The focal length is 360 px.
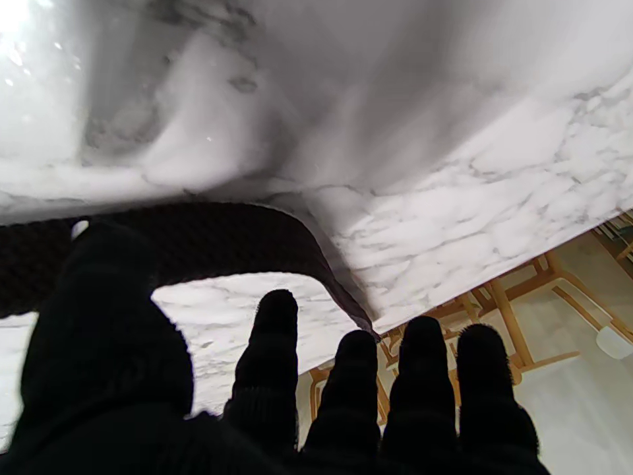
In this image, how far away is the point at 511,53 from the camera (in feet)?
0.414

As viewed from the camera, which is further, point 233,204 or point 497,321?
point 497,321

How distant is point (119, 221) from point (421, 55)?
4.63 inches

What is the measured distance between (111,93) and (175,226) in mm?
49

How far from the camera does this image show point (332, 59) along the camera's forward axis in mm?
109

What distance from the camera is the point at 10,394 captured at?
263 mm

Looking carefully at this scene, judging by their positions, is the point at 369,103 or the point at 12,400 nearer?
the point at 369,103

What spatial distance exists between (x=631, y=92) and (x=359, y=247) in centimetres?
16.2

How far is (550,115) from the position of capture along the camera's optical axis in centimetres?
16.7

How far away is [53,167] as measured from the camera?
0.370 ft

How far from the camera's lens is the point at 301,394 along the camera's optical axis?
76.0 cm

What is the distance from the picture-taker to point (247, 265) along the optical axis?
145 mm

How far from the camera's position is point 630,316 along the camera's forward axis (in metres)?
0.526

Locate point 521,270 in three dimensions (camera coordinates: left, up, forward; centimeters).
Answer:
(-37.6, -6.0, 63.4)

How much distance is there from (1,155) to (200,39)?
0.211 feet

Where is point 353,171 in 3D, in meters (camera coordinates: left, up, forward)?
(-0.016, 0.029, 0.159)

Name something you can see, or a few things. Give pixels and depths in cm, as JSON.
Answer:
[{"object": "strap", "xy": [200, 245], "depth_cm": 13.6}]

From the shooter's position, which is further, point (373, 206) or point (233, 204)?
point (373, 206)
